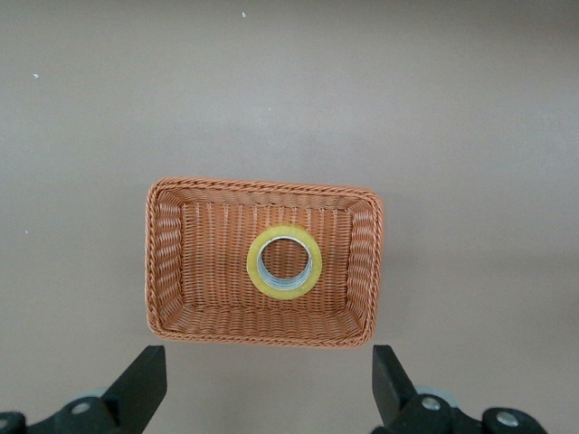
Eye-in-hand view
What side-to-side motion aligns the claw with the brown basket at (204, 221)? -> left by 5.1 in
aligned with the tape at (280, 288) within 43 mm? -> no
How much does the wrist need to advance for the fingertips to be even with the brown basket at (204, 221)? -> 15.6 in
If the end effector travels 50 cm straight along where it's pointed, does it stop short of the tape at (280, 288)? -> no
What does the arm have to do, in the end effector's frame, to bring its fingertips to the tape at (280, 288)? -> left by 0.3 in / down by 2.8 in / forward by 14.0 in
